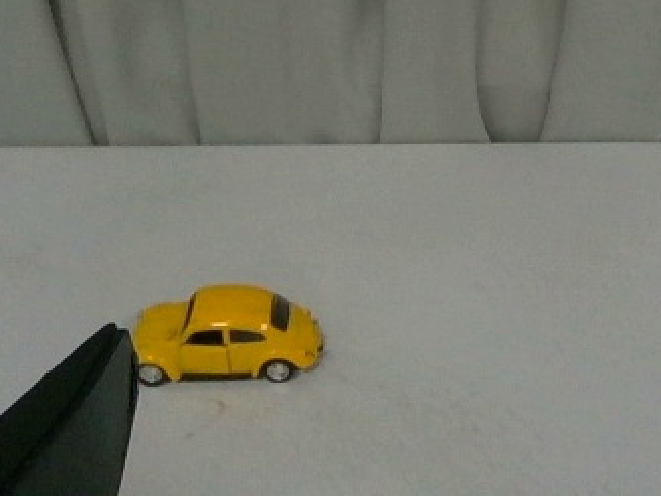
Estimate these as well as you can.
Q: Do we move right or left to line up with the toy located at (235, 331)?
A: left
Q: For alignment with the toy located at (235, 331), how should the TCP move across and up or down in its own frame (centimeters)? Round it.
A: left: 7 cm / down: 22 cm
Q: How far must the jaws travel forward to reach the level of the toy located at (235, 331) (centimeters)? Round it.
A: 24 cm
